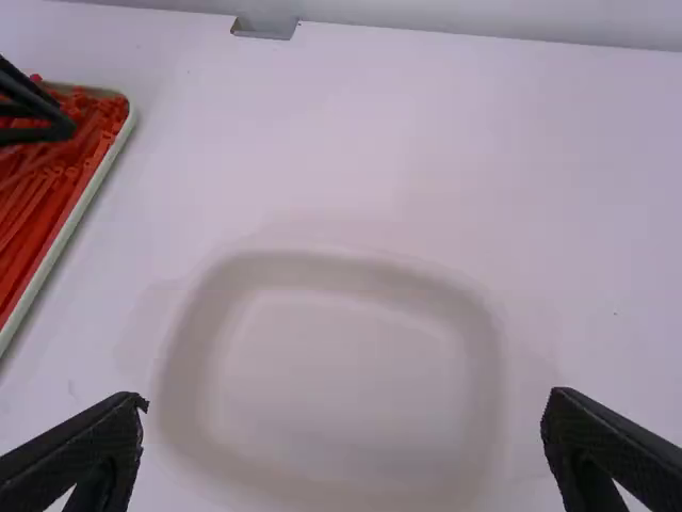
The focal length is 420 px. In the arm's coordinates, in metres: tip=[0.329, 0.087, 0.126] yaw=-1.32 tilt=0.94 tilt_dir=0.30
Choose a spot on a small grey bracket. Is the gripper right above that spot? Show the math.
Small grey bracket: at (280, 31)
Where the gripper would land: (363, 453)
Gap right in the image ≈ -0.076 m
Gap up in the image ≈ 0.394 m
Image right, in the arm's axes = (cos(yaw), sin(yaw)) = (cos(-1.32), sin(-1.32)) = (0.248, -0.969)
Image up, in the arm's axes = (-sin(yaw), cos(yaw)) = (0.969, 0.248)
Move = gap right × image right + gap up × image up = -0.076 × (0.248, -0.969) + 0.394 × (0.969, 0.248) = (0.363, 0.171) m
Goal = tip + move = (0.329, 0.087) + (0.363, 0.171) = (0.692, 0.258) m
Distance to move = √(0.363² + 0.171²) = 0.401 m
Lined up (within 0.02 m)? 0.401 ≥ 0.02, so no
